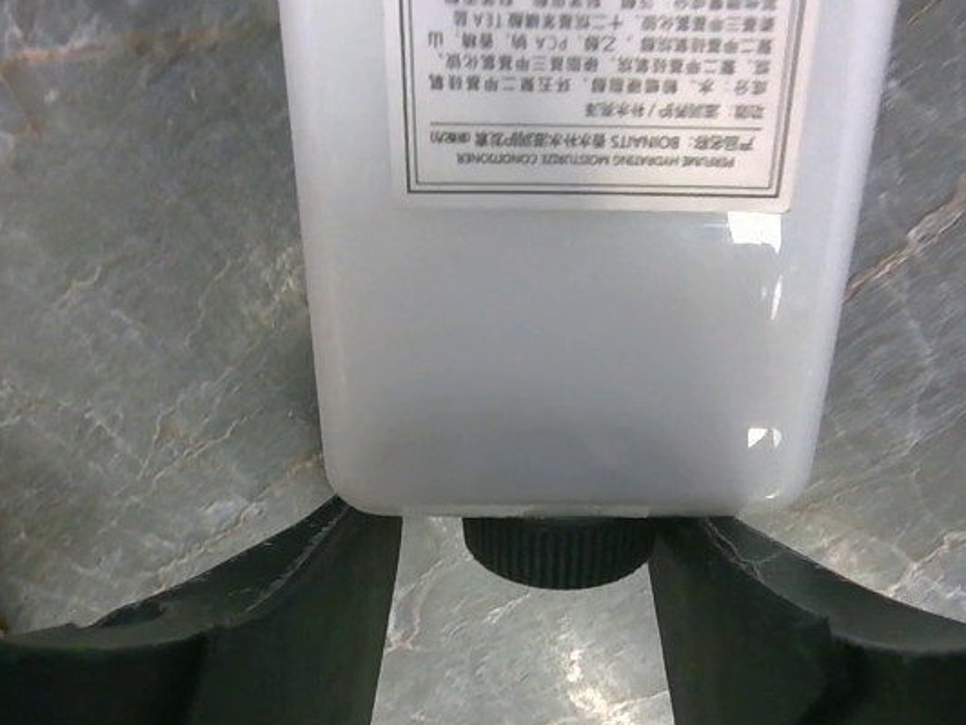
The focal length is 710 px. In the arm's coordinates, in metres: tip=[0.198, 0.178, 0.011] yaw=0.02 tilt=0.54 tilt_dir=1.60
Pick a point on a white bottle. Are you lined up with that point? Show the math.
White bottle: pixel (567, 300)
Going straight down, the gripper lands at: (521, 491)
Gap right in the picture ≈ 0.007 m
Gap up in the picture ≈ 0.049 m
Picture right, in the arm's axes = (cos(yaw), sin(yaw)) = (cos(0.02), sin(0.02)) = (1.000, 0.020)
Picture up, in the arm's axes = (-sin(yaw), cos(yaw)) = (-0.020, 1.000)
Move = gap right * picture right + gap up * picture up = 0.007 * (1.000, 0.020) + 0.049 * (-0.020, 1.000) = (0.006, 0.049) m
New position = tip + move = (0.198, 0.178) + (0.006, 0.049) = (0.204, 0.227) m
Length of the move = sqrt(0.006^2 + 0.049^2) = 0.049 m
Lined up (within 0.02 m)? 0.049 >= 0.02, so no
